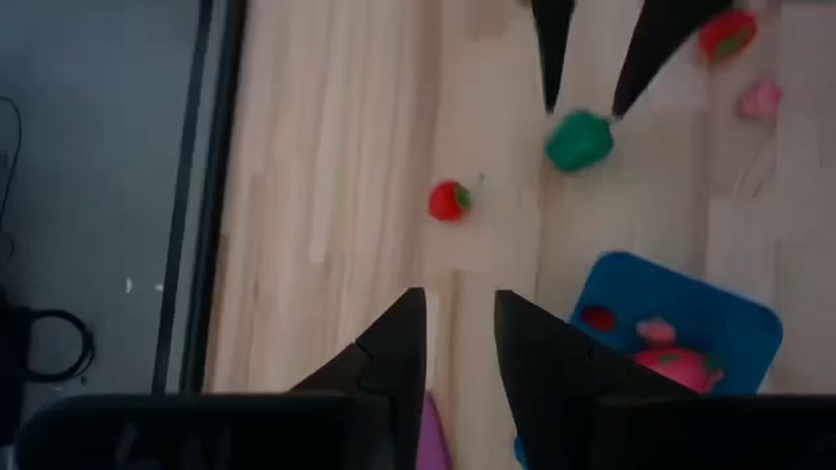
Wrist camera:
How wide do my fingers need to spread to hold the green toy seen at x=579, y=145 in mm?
around 48 millimetres
